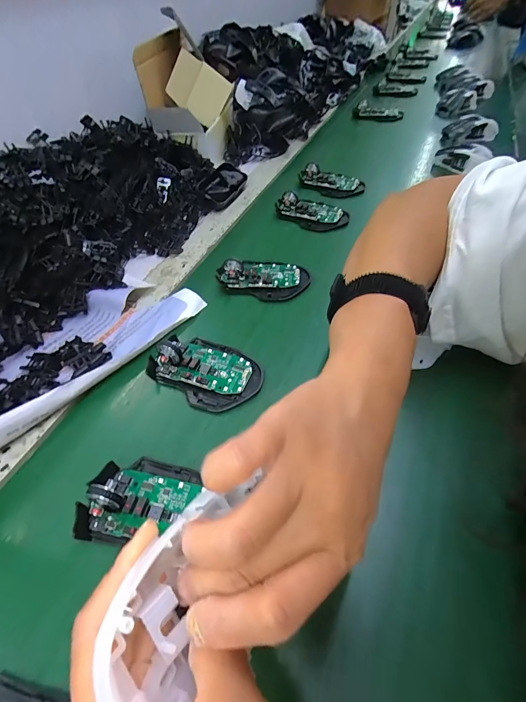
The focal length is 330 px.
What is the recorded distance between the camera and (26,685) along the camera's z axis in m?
0.198

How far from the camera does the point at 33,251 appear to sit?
426 mm

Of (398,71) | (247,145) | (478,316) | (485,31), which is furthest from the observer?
(485,31)

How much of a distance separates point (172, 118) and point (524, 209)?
22.75 inches

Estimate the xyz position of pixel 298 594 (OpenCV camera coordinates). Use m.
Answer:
(0.012, 0.085, 0.117)

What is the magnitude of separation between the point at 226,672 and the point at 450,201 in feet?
1.062

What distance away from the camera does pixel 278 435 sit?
0.138 m

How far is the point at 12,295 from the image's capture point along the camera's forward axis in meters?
0.393

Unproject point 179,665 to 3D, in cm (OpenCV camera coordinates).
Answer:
(-3.4, 12.9, 13.7)

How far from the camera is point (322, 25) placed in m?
1.218

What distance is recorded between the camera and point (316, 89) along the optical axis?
863 millimetres

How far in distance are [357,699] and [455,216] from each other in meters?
0.327

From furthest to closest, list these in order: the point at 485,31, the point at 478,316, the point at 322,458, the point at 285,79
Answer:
the point at 485,31 → the point at 285,79 → the point at 478,316 → the point at 322,458

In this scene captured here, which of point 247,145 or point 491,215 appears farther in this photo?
point 247,145

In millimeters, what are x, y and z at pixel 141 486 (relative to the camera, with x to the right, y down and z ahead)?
(-96, 106, 263)

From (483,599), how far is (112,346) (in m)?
0.375

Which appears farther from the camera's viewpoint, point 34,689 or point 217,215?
point 217,215

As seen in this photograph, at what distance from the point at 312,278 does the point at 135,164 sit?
0.364 meters

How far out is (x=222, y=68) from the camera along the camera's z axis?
2.411ft

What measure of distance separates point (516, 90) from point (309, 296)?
1.266 m

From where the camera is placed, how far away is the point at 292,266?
433 mm

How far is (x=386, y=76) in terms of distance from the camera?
1.096m

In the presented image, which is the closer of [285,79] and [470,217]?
[470,217]
